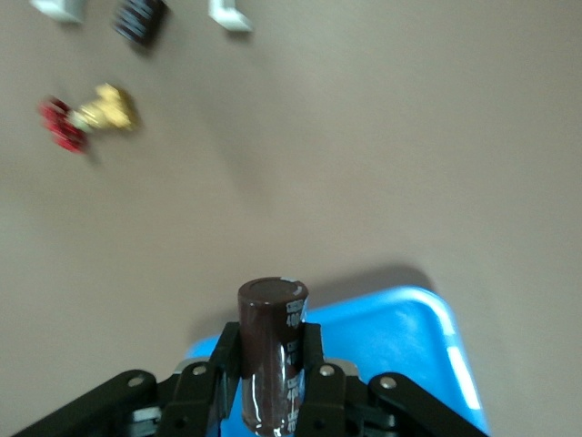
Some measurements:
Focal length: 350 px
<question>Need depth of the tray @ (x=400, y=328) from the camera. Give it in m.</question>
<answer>0.344 m</answer>
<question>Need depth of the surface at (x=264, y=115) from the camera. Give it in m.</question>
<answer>0.332 m</answer>
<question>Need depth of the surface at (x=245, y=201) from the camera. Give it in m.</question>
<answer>0.349 m</answer>
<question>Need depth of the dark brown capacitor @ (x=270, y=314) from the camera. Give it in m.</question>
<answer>0.140 m</answer>
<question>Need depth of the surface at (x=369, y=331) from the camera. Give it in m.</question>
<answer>0.349 m</answer>
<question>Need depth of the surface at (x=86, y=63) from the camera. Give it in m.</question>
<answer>0.349 m</answer>
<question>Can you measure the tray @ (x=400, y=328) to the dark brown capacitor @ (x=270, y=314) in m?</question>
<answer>0.243 m</answer>
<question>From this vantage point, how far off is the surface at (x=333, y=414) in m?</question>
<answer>0.089 m</answer>
